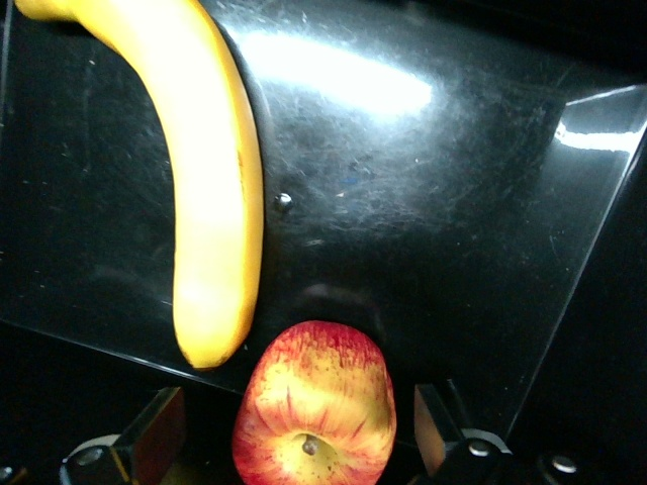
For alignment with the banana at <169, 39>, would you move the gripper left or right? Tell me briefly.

Going by the photo, left.

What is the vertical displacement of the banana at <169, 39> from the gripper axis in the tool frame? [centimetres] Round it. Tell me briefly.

Move 14 centimetres up.

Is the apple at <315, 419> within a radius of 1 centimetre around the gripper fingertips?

no

